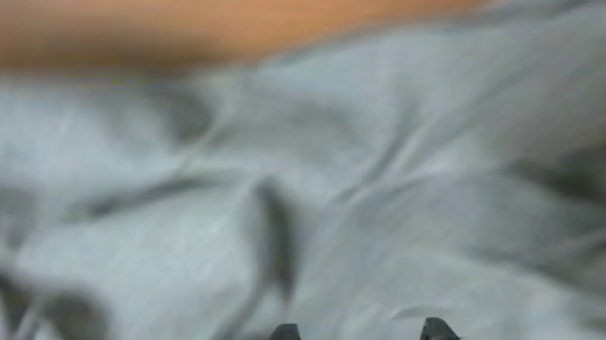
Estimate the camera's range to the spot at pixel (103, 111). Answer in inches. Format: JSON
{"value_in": 13}
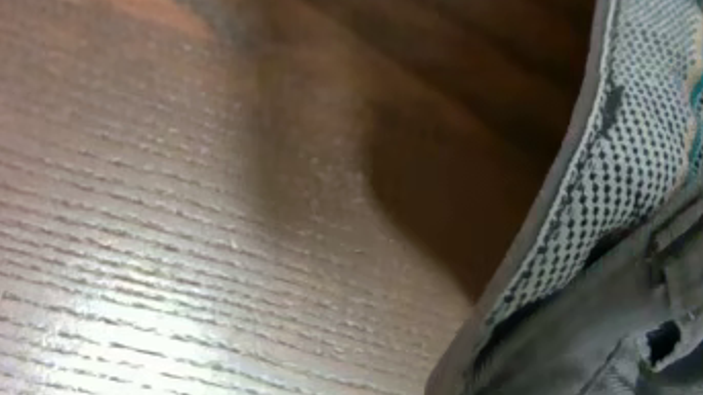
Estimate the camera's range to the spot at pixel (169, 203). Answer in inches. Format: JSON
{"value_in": 7}
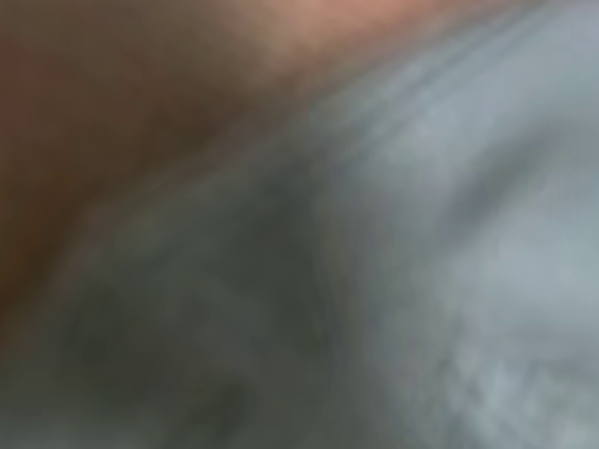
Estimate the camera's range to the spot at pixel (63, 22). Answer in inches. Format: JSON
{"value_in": 8}
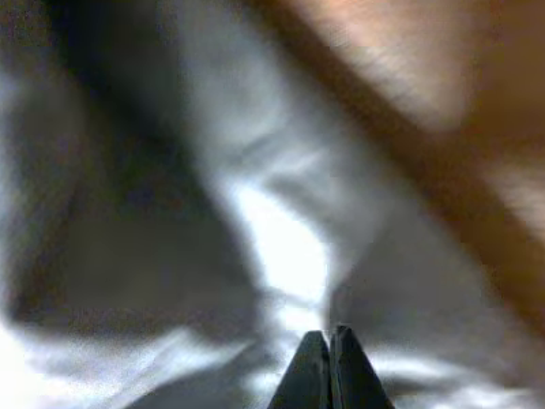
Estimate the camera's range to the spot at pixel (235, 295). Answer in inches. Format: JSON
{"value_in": 5}
